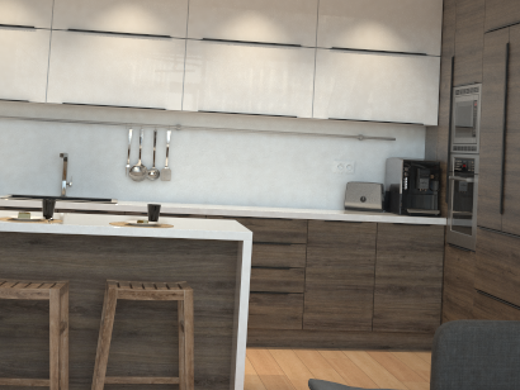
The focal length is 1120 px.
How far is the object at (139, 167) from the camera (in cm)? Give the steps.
Edges: (141, 128), (141, 180)
Physical span ≈ 35.2 cm
Span in pixels = 180 - 128 = 52 px
Depth = focal length · physical span / span in pixels = 1120 · 35.2 / 52 = 758.2 cm
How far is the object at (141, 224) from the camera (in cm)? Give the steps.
Edges: (110, 222), (172, 225)
Physical span ≈ 29.7 cm
Span in pixels = √((172 - 110)² + (225 - 222)²) = 62 px
Depth = focal length · physical span / span in pixels = 1120 · 29.7 / 62 = 536.5 cm
